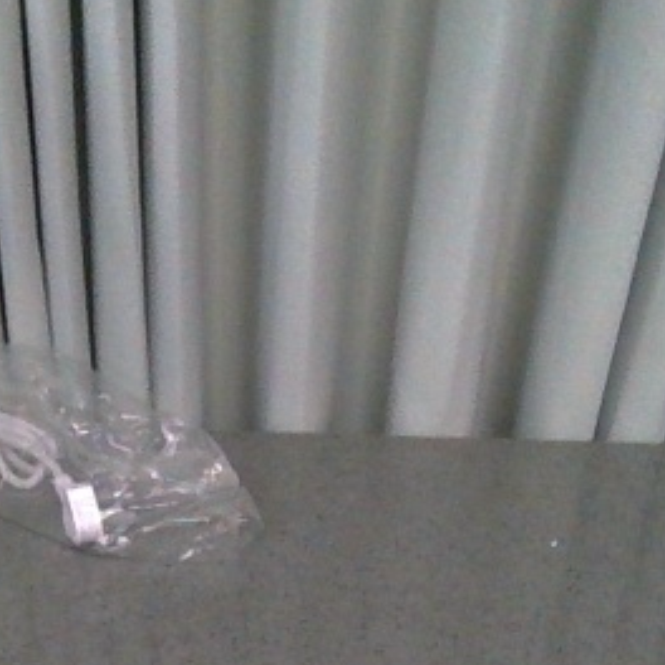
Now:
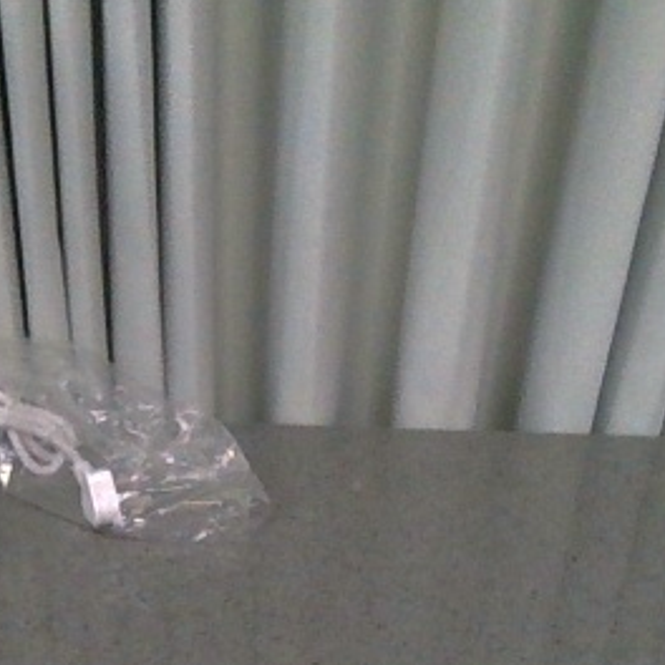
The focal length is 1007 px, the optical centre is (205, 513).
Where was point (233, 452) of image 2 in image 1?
[220, 465]
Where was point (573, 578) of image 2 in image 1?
[577, 597]
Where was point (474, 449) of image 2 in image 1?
[473, 458]
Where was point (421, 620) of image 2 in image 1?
[420, 646]
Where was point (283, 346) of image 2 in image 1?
[273, 350]
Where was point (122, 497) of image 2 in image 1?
[104, 514]
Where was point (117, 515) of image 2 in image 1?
[99, 533]
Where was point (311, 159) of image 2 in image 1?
[301, 156]
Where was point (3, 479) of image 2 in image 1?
out of view
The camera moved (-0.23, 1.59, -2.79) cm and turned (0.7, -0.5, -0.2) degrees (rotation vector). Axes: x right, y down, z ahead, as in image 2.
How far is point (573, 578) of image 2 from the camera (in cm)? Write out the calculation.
Same point in image 1: (577, 597)
Lens distortion: small
Without the rotation = (577, 597) rotated by (-0.7, 0.5, 0.2) degrees = (587, 611)
Disparity in y = 611 - 578 = 33 px
Pixels from centre = 611 - 513 = 98 px
Depth = (focal length * move down - pixels from centre * move ahead) / disparity = (1007 * 1.59 - 98 * (-2.79)) / 33 = (1601.13 - (-273.42)) / 33 = 1874.55 / 33 = 56.8 cm
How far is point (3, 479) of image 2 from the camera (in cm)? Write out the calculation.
Same point in image 1: out of view, so can't triangulate
Estimated depth ~ 64.0 cm
